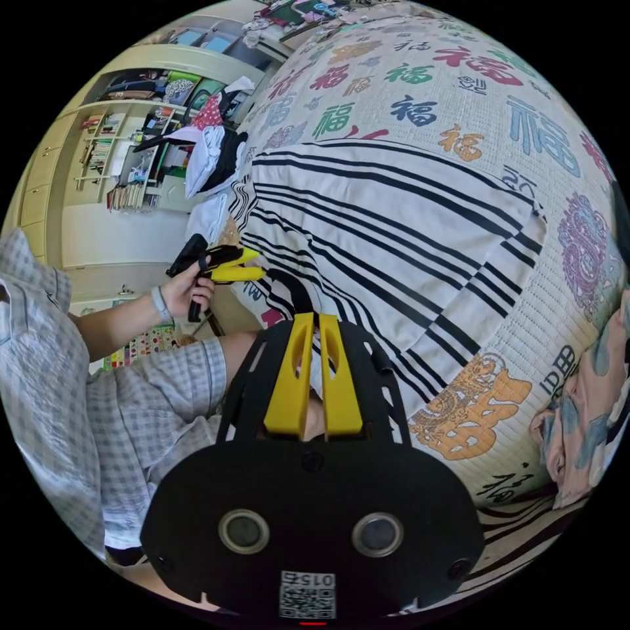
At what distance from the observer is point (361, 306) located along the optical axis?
0.257 metres

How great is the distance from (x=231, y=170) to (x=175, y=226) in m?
2.518

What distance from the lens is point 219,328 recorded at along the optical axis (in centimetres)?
172.7

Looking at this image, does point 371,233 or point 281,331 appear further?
point 371,233

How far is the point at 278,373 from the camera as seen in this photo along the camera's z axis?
78 millimetres

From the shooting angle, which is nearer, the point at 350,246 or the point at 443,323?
the point at 443,323

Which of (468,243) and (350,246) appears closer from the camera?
(468,243)

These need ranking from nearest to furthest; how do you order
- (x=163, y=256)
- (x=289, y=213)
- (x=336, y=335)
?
(x=336, y=335)
(x=289, y=213)
(x=163, y=256)

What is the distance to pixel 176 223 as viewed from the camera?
2.007 metres

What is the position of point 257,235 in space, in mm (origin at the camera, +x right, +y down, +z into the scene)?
(-134, -195, 388)

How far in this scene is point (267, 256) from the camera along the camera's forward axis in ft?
1.216

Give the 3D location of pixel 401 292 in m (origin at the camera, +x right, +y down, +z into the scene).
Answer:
(0.109, -0.035, 0.219)

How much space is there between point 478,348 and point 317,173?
36.1 centimetres

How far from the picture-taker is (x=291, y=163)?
290mm

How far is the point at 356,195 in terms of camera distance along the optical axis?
9.16 inches

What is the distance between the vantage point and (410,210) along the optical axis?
0.631 feet

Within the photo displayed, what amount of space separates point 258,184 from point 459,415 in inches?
23.21

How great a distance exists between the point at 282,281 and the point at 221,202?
0.483 meters

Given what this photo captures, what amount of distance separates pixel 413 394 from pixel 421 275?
15.6 cm

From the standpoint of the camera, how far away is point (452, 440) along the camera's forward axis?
0.609 feet

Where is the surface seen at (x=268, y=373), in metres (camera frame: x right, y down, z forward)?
(-0.021, 0.024, 0.078)

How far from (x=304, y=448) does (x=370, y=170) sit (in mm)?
317

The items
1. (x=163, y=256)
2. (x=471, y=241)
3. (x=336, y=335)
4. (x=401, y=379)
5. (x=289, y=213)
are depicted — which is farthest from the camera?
(x=163, y=256)
